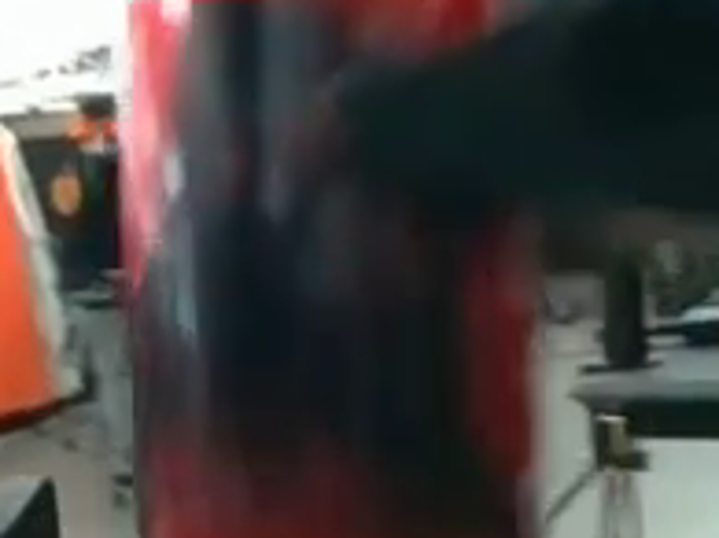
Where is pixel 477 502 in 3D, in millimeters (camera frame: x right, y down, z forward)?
(18, 36, 183)

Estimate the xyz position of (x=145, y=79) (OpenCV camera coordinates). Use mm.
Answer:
(-34, -30, 188)

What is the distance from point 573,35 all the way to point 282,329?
0.203ft

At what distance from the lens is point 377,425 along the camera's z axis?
0.178 m

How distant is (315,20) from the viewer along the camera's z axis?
0.585 feet

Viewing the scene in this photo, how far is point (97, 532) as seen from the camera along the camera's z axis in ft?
13.868

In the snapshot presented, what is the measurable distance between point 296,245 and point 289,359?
1.7 centimetres

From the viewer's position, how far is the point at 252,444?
7.03 inches

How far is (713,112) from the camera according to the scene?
186 mm

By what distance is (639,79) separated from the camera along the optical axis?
7.36 inches

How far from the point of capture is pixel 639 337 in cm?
125.3

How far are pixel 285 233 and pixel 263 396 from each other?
0.025 m

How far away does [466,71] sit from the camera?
0.176m

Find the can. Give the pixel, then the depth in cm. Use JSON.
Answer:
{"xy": [330, 281], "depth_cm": 17.6}
